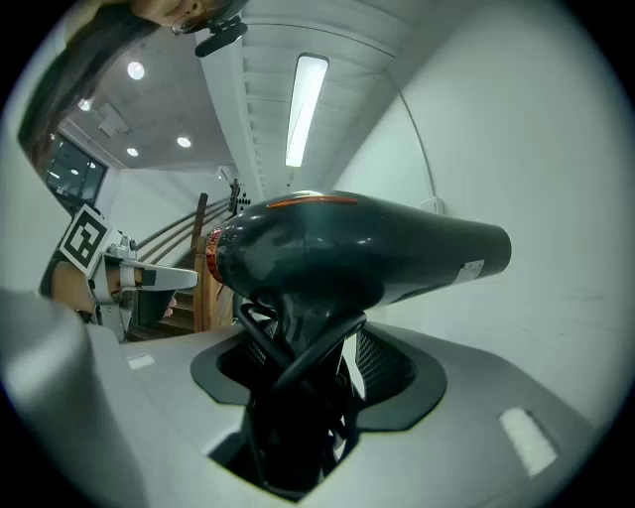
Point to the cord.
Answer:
(297,373)

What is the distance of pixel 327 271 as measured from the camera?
0.078 meters

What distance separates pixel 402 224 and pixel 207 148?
5002mm

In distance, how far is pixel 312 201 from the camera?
0.268 feet

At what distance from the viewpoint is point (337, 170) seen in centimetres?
178.1

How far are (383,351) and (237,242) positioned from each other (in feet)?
0.349

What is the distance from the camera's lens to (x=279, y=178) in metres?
2.426

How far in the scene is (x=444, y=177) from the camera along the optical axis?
1.460ft

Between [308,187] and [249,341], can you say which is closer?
[249,341]

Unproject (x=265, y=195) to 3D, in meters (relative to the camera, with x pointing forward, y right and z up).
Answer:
(3.138, -1.178, 1.175)

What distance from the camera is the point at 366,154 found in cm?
106.5

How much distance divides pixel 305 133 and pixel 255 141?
2.827 feet

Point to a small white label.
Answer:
(472, 267)

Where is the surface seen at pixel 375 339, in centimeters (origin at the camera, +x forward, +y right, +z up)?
(8.0, 3.5, -5.6)

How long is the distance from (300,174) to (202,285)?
211.1 centimetres

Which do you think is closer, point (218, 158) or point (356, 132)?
point (356, 132)

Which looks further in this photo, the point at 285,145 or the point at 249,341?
the point at 285,145

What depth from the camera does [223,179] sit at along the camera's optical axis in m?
3.983

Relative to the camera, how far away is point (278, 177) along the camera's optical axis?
94.28 inches
